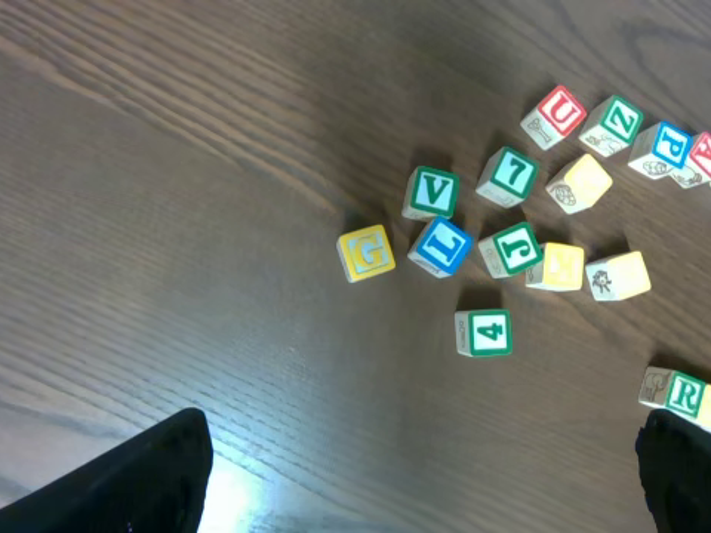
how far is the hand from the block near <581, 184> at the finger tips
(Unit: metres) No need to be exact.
Estimated at 0.29 metres.
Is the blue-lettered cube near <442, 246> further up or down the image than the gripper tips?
The blue-lettered cube near <442, 246> is further up in the image.
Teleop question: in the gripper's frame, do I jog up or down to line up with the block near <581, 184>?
It's down.
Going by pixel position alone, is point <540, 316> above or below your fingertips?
In the image, point <540, 316> is above the fingertips.
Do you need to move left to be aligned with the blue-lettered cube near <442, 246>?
No.
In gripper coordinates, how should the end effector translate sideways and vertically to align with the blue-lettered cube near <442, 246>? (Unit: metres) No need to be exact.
You'd move 0.01 metres right and 0.06 metres down.
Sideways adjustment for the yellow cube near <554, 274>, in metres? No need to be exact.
Best guess: 0.09 metres right.
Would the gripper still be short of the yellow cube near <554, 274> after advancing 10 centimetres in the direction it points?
Yes.
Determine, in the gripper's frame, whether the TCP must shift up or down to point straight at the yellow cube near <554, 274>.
It's down.
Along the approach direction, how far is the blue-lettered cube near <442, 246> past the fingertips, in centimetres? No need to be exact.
That'd be 22 centimetres.
